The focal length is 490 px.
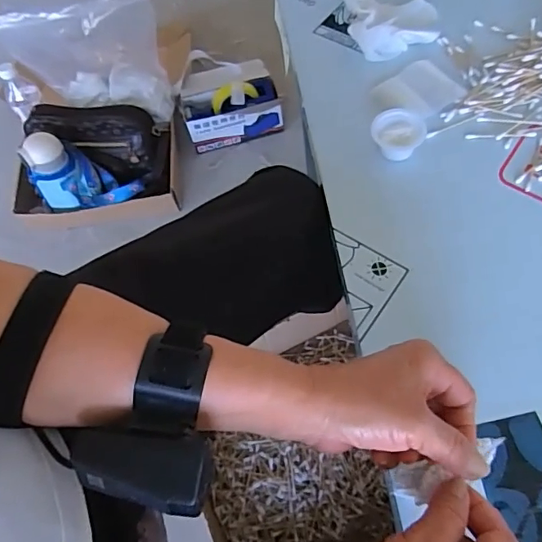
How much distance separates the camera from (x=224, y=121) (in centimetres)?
106.0

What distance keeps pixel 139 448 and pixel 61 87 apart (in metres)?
0.945

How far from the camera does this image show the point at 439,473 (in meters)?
0.304

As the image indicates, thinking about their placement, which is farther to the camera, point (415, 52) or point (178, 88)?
point (178, 88)

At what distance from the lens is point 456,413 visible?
12.02 inches

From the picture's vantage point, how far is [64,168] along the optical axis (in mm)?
946

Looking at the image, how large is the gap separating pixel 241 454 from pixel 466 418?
49.8 centimetres

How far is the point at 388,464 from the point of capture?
1.029 feet

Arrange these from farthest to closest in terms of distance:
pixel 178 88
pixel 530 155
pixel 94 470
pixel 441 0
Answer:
pixel 178 88
pixel 441 0
pixel 530 155
pixel 94 470

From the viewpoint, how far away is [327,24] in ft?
1.976

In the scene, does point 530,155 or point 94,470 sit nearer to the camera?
point 94,470

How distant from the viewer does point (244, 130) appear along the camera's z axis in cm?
109.3

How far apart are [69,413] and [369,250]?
28.7cm

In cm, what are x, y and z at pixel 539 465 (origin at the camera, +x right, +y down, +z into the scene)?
(20.3, 14.7, 36.3)

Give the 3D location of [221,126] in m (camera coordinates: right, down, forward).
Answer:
(-0.105, -0.315, 1.070)

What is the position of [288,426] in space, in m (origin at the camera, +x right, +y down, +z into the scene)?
(0.010, 0.088, 0.283)

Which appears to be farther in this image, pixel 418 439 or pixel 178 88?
pixel 178 88

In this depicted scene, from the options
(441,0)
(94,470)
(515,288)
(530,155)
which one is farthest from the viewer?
(441,0)

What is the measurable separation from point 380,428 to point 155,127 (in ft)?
3.000

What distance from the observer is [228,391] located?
27.6 cm

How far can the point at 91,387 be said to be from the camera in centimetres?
27.1

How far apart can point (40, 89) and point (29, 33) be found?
0.206 meters

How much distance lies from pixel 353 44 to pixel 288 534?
0.658m
